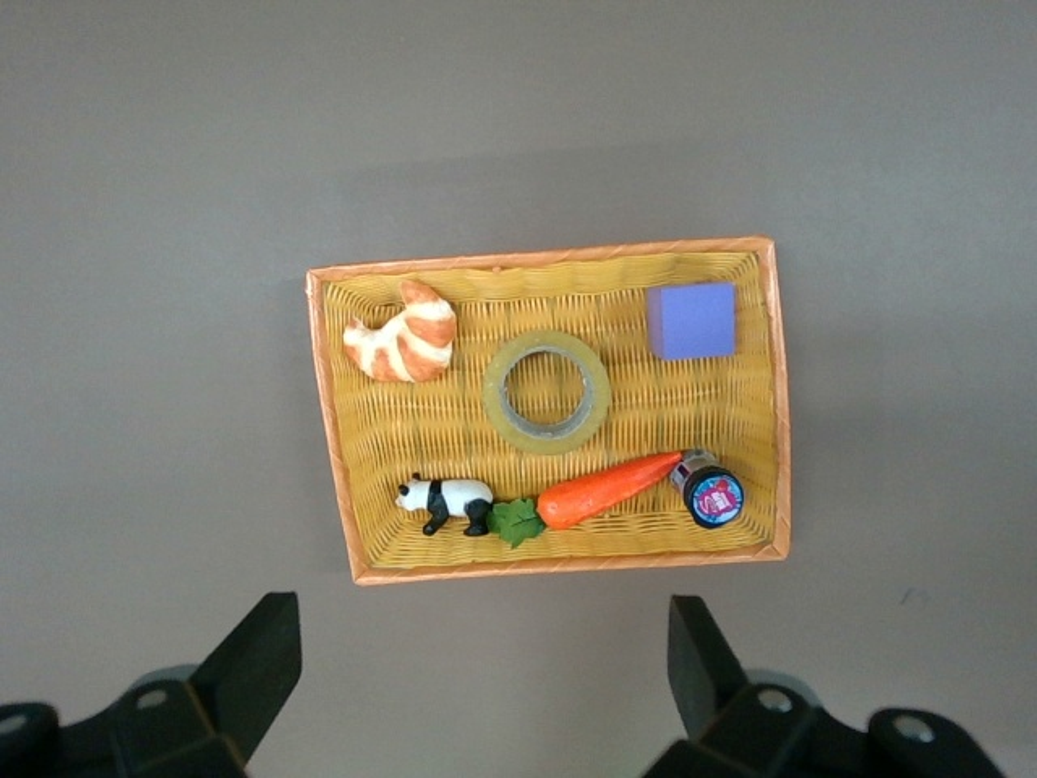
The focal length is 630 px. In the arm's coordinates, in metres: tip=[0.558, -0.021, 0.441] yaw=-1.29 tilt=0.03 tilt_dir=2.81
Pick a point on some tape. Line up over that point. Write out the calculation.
Tape: at (541, 438)
Where the gripper would land: (521, 408)
Error right in the picture ≈ 0.019 m
Error up in the picture ≈ -0.021 m
Picture right, in the arm's axes = (cos(yaw), sin(yaw)) = (cos(-1.29), sin(-1.29)) = (0.277, -0.961)
Picture up, in the arm's axes = (-sin(yaw), cos(yaw)) = (0.961, 0.277)
Move = error right * picture right + error up * picture up = 0.019 * (0.277, -0.961) + (-0.021) * (0.961, 0.277) = (-0.015, -0.024) m
Goal = tip + move = (0.558, -0.021) + (-0.015, -0.024) = (0.543, -0.045) m
Length of the move = sqrt((-0.015)^2 + (-0.024)^2) = 0.028 m
Lined up to begin with (within 0.02 m)? 0.028 >= 0.02, so no
